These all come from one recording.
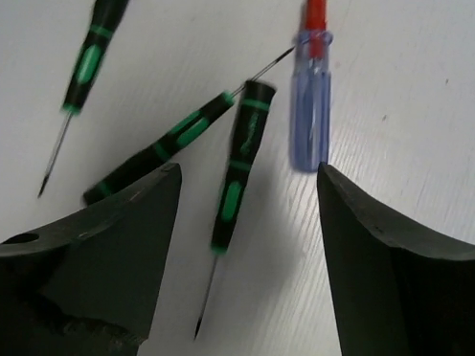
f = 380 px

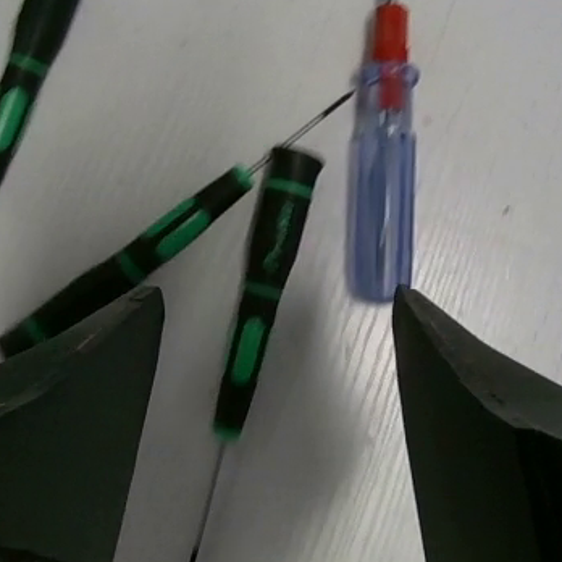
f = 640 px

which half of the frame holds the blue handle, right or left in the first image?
right
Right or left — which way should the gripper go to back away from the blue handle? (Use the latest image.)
left
